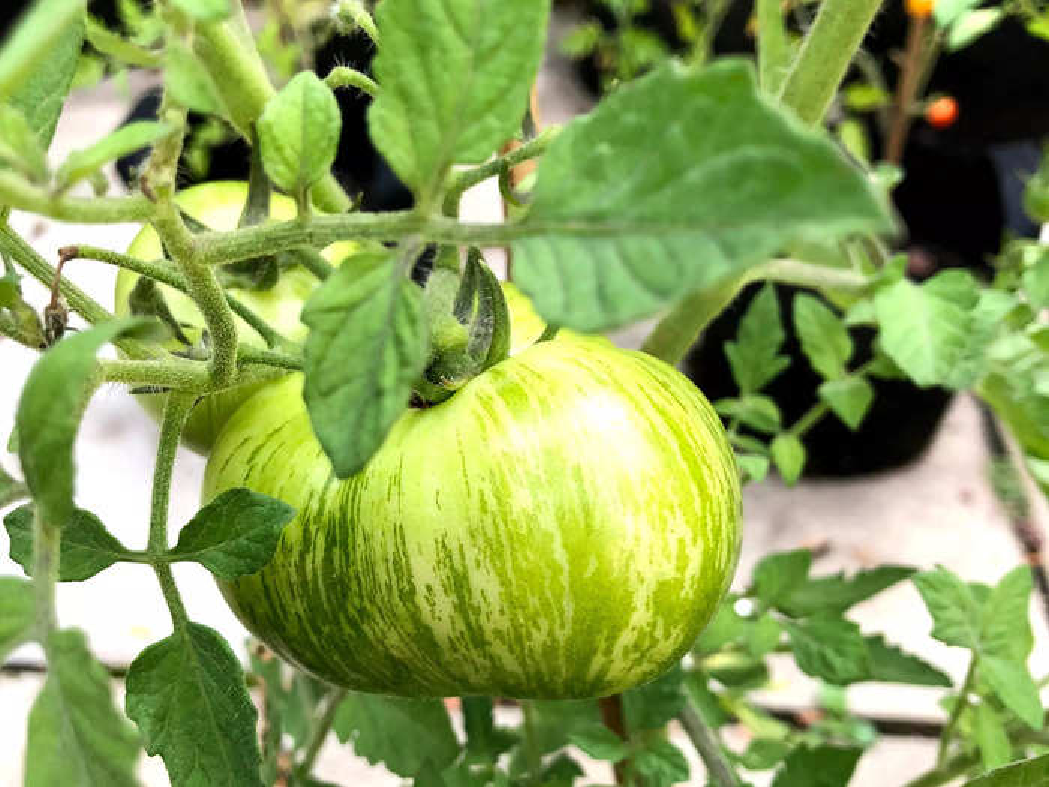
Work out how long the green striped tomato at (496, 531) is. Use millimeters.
76 mm

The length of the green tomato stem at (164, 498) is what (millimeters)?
32 mm

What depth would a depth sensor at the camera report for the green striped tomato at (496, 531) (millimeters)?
236 mm

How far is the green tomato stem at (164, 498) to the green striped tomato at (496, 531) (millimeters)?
48 mm

